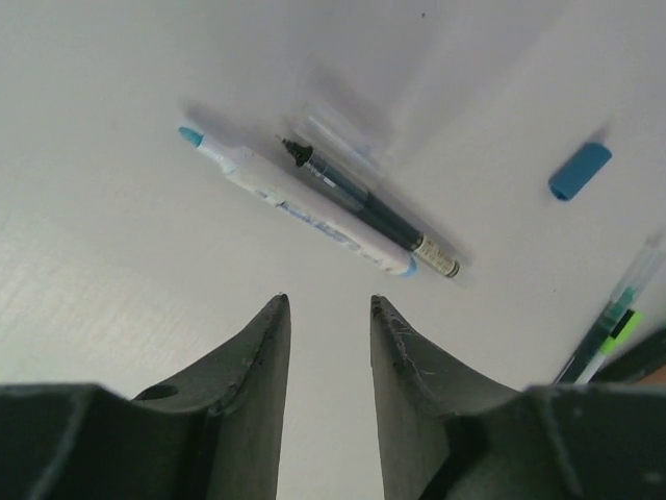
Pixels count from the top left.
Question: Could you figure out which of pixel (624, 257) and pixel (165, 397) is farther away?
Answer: pixel (624, 257)

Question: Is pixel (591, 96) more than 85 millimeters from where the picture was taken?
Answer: yes

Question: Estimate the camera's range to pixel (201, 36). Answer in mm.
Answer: approximately 137 millimeters

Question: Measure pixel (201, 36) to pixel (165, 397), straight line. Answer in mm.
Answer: approximately 112 millimeters

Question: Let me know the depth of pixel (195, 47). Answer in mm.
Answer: approximately 138 millimeters

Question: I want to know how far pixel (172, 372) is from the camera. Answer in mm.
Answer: approximately 185 millimeters

